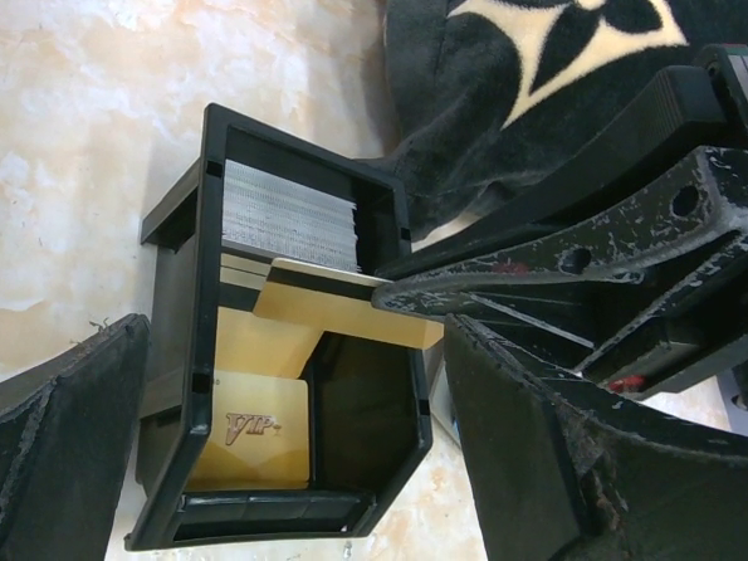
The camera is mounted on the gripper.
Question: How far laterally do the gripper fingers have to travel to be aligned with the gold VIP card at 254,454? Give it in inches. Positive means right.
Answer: -0.8

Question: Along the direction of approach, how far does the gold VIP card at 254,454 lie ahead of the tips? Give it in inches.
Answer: 0.8

